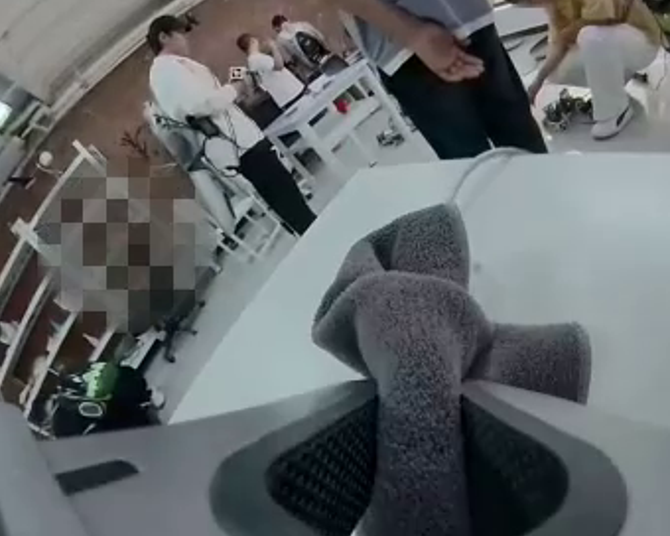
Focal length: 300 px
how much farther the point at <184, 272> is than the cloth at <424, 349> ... 325.1 cm.
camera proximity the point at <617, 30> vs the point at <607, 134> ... The point at <617, 30>.
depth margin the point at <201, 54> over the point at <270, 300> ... 266.8 cm.
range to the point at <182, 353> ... 279.1 cm.
